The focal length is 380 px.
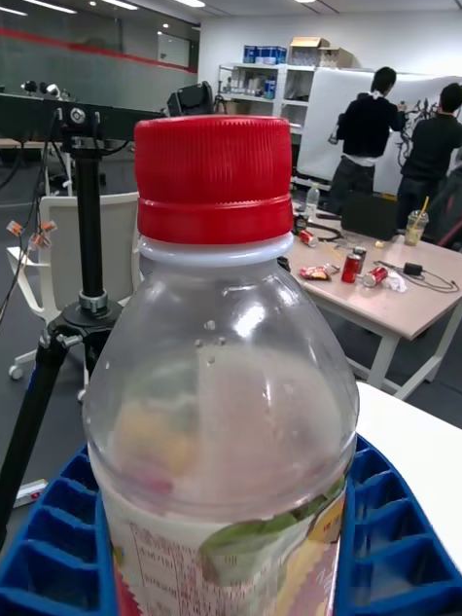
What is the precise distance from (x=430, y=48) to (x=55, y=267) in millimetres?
6302

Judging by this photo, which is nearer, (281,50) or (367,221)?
(367,221)

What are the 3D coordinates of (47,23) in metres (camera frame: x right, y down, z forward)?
(-2.790, -4.314, 5.719)

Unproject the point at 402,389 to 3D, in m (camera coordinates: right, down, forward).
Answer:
(0.837, 0.400, 1.861)

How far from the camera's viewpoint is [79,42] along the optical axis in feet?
19.938

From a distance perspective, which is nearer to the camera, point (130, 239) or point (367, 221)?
point (130, 239)

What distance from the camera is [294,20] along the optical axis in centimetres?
623.8

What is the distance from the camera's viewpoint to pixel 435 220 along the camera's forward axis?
8.378 feet

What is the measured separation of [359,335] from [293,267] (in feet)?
4.345

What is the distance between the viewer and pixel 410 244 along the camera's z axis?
1.966 m

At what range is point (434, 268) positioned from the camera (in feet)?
5.506

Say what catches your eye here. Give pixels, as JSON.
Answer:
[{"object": "red cap", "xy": [212, 179]}]

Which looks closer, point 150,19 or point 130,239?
point 130,239

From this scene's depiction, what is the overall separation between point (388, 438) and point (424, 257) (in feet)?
4.717

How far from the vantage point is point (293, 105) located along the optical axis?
252.82 inches

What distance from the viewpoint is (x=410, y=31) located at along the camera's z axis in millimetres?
5461

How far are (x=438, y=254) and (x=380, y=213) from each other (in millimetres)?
343

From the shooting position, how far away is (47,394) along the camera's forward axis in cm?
62.1
